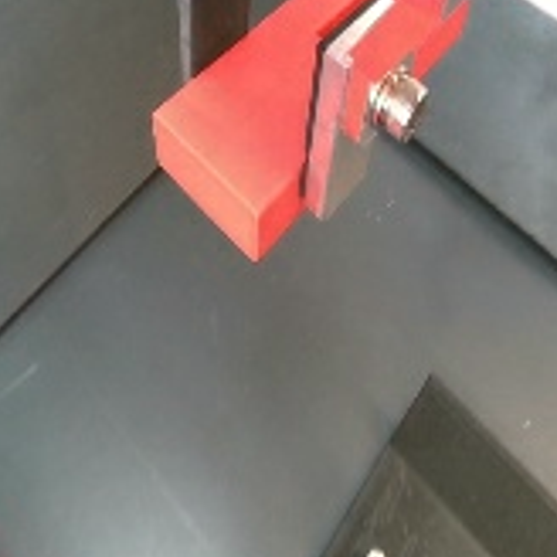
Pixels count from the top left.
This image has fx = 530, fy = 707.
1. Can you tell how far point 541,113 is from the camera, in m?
Close to 0.355 meters.
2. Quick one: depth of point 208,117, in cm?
It's roughly 14.1 centimeters from the lens.
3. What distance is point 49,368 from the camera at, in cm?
It's 32.2 centimeters away.
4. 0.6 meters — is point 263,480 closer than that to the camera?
Yes.
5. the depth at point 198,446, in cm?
31.4 centimeters, roughly.
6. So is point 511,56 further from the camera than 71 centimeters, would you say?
No.
